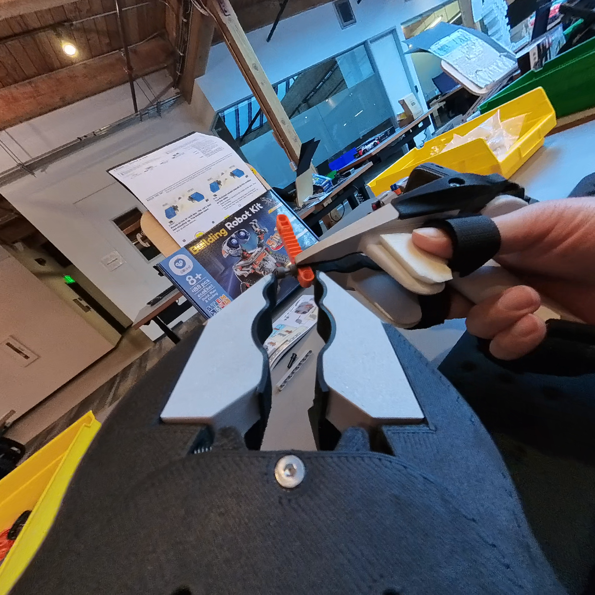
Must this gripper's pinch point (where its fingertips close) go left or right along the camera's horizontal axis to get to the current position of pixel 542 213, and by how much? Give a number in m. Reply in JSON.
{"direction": "right", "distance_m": 0.117}

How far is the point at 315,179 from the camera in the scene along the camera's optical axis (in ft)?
8.355

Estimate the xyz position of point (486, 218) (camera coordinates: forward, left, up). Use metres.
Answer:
(0.124, -0.094, 0.040)

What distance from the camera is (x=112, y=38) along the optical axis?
10.066 feet

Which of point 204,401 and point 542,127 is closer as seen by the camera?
point 204,401

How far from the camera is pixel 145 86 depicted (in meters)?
3.870

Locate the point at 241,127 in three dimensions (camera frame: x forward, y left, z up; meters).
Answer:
(4.340, 0.967, 2.956)

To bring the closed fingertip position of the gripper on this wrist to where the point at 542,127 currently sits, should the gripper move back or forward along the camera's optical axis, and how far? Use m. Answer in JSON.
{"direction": "forward", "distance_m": 0.309}

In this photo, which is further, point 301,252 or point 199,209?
point 199,209

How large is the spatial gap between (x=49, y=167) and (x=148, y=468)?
5240 millimetres

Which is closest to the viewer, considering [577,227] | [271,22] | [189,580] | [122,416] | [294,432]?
[189,580]

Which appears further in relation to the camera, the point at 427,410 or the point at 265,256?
the point at 265,256

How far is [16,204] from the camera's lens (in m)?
3.408

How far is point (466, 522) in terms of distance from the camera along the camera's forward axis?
0.043 metres

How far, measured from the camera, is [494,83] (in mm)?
1011

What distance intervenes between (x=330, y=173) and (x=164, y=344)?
3465 millimetres

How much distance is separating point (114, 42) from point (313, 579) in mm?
5005

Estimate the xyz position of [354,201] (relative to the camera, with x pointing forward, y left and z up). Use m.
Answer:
(2.659, -0.602, 1.018)

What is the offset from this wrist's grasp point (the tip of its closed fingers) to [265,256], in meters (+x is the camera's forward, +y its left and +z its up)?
(0.411, 0.071, 0.078)

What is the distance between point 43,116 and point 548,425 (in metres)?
5.359

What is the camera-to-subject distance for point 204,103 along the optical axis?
3.960 meters

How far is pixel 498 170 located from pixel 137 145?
16.615 feet

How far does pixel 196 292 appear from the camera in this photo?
1.663ft

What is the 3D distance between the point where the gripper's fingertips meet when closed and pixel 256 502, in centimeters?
11.9

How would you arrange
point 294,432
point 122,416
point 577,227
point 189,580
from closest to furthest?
point 189,580 < point 122,416 < point 577,227 < point 294,432

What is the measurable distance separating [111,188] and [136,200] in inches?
14.06

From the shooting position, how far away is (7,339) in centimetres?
456.1
